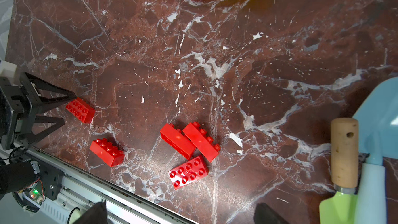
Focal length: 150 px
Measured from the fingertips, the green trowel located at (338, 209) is 24.2 centimetres away.
